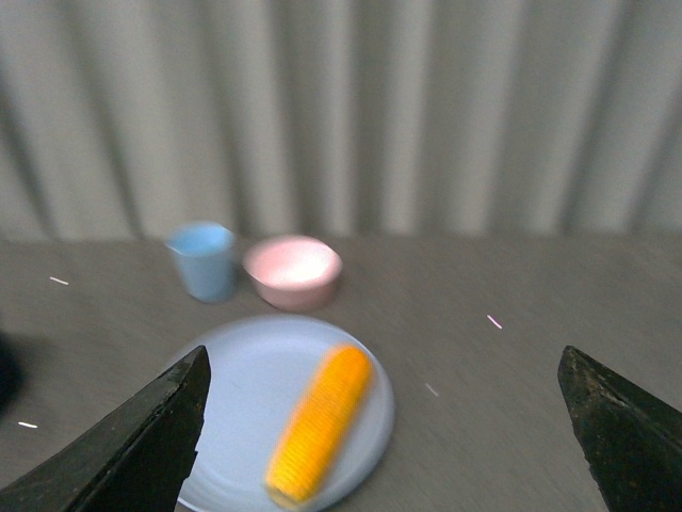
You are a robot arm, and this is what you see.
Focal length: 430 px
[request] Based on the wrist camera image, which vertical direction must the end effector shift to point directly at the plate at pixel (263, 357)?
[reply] down
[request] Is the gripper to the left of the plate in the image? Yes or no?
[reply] no
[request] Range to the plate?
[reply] 47 centimetres
